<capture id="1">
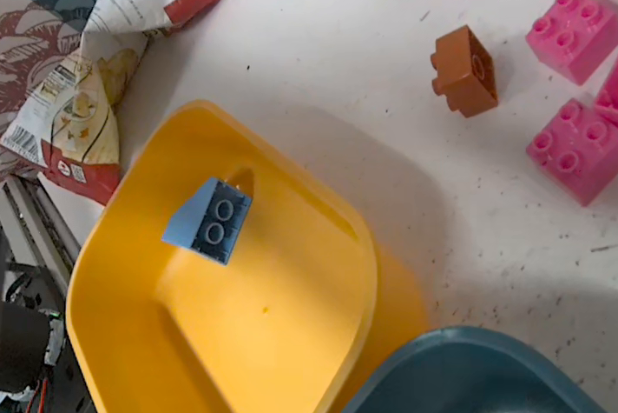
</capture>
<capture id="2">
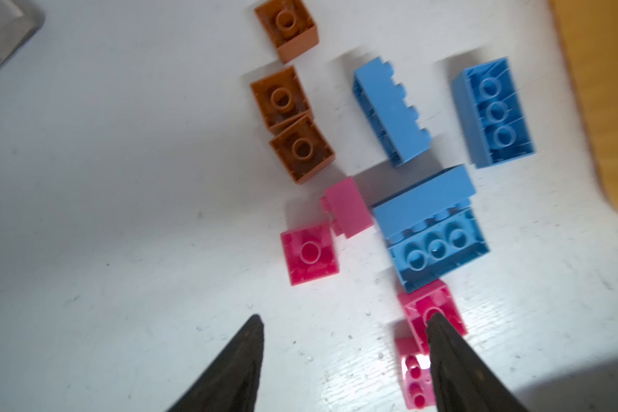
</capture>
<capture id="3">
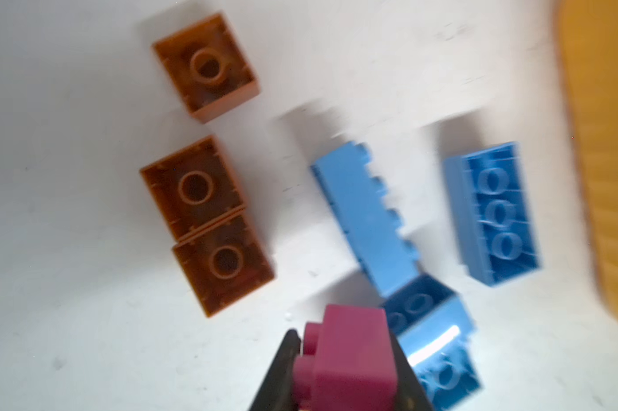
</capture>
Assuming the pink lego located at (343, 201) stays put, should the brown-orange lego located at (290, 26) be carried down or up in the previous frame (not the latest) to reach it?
down
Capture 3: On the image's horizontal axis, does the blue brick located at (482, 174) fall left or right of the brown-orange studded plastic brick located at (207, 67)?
right
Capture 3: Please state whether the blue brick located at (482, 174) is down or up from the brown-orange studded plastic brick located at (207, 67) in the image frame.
down
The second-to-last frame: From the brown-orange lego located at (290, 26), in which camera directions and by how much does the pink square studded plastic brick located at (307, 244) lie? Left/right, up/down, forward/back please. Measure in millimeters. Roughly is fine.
15 to the right, then 141 down, then 17 back
